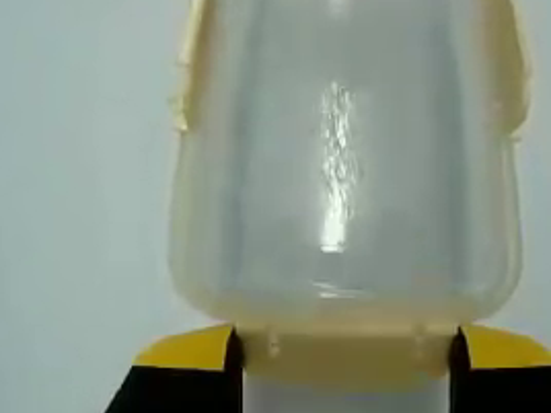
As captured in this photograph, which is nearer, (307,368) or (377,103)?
(307,368)

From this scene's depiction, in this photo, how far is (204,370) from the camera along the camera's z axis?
9.2 cm

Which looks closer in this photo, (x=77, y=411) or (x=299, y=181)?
(x=299, y=181)

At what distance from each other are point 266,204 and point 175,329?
82 millimetres

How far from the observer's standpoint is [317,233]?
16.7 centimetres

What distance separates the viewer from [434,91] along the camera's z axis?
0.173 metres

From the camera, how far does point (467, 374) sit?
0.083m

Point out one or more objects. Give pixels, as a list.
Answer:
- clear rectangular plastic food container (344, 122)

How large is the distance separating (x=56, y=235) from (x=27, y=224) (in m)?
0.023

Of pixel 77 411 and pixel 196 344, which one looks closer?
pixel 196 344

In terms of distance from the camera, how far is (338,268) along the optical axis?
0.162 m

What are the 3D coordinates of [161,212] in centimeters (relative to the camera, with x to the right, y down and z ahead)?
(-5.7, 0.4, 21.3)

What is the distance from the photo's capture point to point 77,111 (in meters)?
0.230

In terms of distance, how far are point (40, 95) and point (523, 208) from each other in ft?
0.921

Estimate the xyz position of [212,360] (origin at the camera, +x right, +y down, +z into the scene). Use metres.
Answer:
(-0.016, 0.036, 0.096)

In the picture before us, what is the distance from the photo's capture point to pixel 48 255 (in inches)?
8.55

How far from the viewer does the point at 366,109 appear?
17.6cm

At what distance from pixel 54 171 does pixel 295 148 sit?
0.143 meters
